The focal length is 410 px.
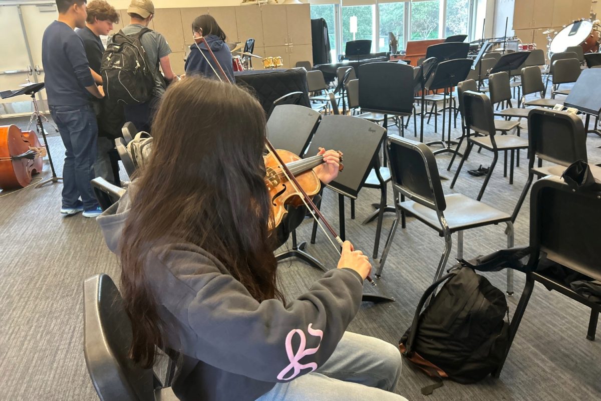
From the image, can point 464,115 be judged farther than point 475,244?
Yes

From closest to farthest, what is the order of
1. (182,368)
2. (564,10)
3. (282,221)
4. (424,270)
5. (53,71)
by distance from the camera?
(182,368), (282,221), (424,270), (53,71), (564,10)

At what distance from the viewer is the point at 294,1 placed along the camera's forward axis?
8.41 metres

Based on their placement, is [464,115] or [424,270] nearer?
[424,270]

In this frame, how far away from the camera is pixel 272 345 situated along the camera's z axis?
646 millimetres

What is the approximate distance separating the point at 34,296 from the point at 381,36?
9367 mm

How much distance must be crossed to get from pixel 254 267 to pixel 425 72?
4072 millimetres

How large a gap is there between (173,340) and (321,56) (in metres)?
9.02

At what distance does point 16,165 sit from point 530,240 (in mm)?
4201

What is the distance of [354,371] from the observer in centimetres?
103

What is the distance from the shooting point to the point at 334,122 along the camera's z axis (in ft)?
7.09

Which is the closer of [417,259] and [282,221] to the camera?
[282,221]

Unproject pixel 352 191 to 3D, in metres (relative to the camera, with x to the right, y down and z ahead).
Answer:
(0.25, -0.04, 1.94)

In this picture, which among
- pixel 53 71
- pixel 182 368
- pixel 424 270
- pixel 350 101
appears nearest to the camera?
pixel 182 368

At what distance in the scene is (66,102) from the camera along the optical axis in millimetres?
2941

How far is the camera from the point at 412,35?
32.9ft

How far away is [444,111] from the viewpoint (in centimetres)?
475

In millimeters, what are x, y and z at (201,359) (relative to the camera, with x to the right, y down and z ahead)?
(-169, 271, 705)

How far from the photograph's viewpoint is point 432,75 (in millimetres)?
4074

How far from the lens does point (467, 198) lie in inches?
79.7

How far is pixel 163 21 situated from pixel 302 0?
3035 millimetres

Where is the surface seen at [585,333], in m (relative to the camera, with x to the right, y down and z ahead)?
(1.17, 0.54, 1.70)

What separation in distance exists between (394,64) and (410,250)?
5.43 feet
